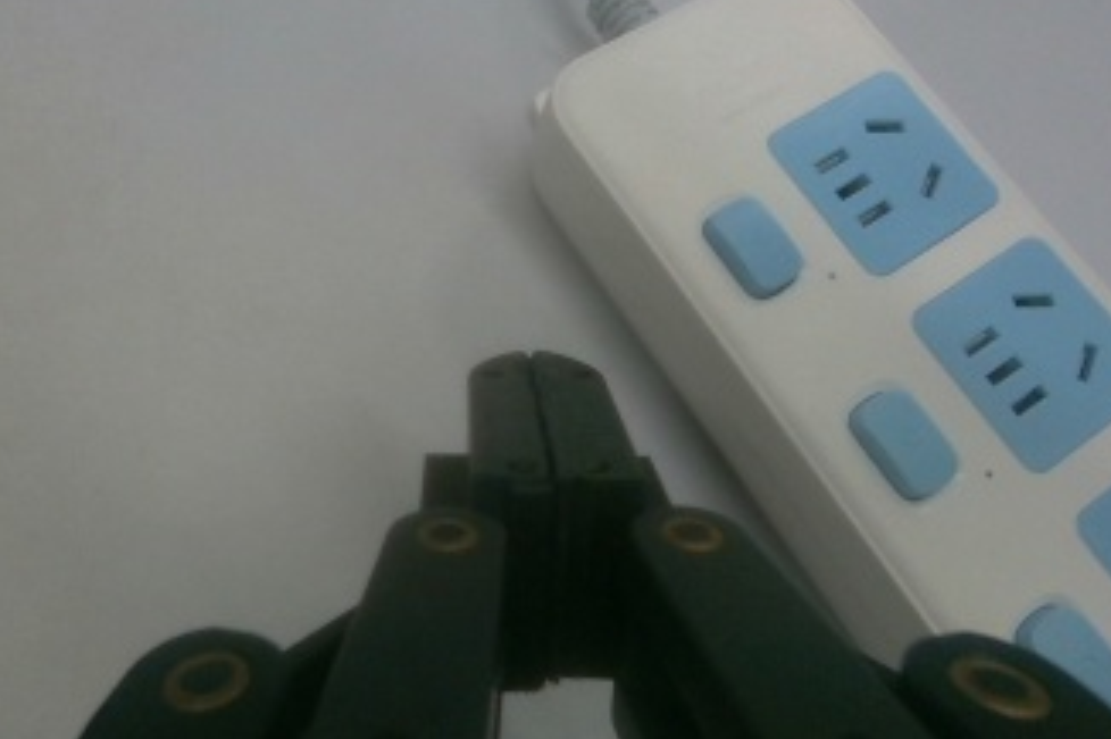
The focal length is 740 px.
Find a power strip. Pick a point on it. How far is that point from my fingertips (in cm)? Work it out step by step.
Where the fingertips would meet: pixel (520, 407), depth ≈ 11.2 cm
Power strip: pixel (928, 386), depth ≈ 12.8 cm
Ahead = object depth - fingertip depth = 12.8 - 11.2 = 1.6 cm
Right of the fingertips ≈ 7.2 cm
Down from the fingertips ≈ -0.3 cm
Total distance = √(ahead² + right² + down²) = √(1.6² + 7.2² + (-0.3)²) = 7.4 cm
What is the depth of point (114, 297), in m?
0.154
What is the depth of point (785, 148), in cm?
14.0
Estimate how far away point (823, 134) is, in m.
0.141
